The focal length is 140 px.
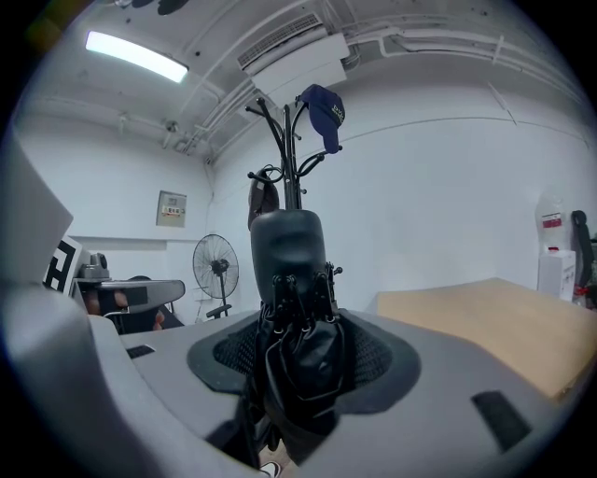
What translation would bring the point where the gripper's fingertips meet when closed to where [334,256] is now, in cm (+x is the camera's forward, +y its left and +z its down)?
(112.1, -29.6, 8.7)

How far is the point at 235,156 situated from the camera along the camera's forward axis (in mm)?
2153

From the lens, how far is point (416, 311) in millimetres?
599

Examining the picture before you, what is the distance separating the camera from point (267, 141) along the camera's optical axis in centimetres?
176.6

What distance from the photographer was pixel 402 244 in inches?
37.17

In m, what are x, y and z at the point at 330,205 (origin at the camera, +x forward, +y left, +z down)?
(1.259, -0.265, -0.318)

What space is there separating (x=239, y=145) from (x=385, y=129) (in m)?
2.296

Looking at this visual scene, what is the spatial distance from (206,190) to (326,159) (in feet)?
7.996

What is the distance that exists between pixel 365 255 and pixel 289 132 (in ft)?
3.285

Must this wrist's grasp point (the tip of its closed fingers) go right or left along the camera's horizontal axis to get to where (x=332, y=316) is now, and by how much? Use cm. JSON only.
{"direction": "right", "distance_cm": 2.9}

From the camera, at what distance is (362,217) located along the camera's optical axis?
1.111 meters

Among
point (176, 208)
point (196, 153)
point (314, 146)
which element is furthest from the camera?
point (196, 153)

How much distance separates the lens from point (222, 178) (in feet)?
7.653

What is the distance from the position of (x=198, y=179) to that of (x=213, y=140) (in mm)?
803

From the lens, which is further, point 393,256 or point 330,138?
point 393,256

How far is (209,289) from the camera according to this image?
1624mm

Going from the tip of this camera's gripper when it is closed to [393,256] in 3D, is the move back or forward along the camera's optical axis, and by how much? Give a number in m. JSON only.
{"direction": "forward", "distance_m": 0.873}

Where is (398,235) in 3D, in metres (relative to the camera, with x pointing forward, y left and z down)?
(0.960, -0.745, -0.037)

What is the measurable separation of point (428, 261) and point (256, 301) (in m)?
1.899

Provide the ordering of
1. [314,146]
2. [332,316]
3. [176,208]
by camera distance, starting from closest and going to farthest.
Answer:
[332,316]
[314,146]
[176,208]

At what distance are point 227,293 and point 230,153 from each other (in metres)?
2.428

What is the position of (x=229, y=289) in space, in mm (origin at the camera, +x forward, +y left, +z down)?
(1733, 971, 668)

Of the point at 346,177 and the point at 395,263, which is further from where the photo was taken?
the point at 346,177

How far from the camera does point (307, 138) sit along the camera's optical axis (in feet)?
4.699

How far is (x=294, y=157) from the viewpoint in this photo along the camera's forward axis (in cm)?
44.9

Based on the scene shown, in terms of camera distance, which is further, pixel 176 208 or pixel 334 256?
pixel 176 208

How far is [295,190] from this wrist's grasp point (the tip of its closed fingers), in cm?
40.1
